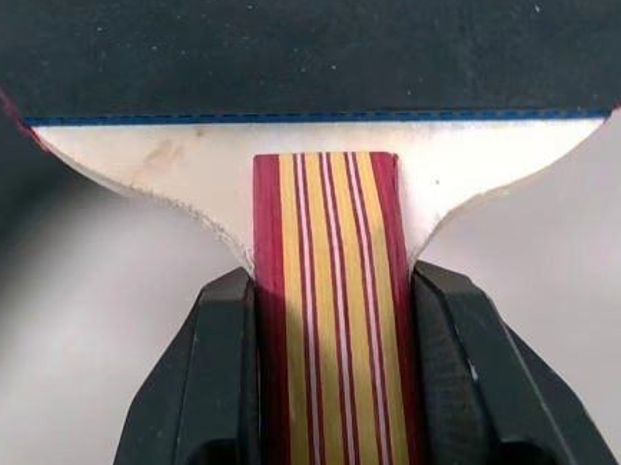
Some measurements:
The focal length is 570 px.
1. Which is nearer to the camera, would you say: the point at (x=75, y=80) or the point at (x=211, y=425)? Answer in JSON.
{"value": "point at (x=211, y=425)"}
2. the point at (x=348, y=398) vs the point at (x=286, y=95), which is further away
Answer in JSON.
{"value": "point at (x=286, y=95)"}
3. So how far away from us is the point at (x=261, y=168) in this picture in centimetres? Answer in JSON.
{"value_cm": 9.6}
4. How far off is the point at (x=189, y=199) from whoever took this picture in centimetres? Answer in JSON.
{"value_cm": 9.8}
5. Q: distance between the point at (x=75, y=80) and the point at (x=261, y=168) in centimetres? Answer in JSON.
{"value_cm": 3.8}
6. Measure the straight-line distance from the point at (x=189, y=199) to the point at (x=211, y=425). Report lengths in centimetres. Answer in JSON.
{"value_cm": 4.7}
7. Is the gap between the camera and the point at (x=457, y=43) smaller than 5 centimetres? Answer in JSON.
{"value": false}
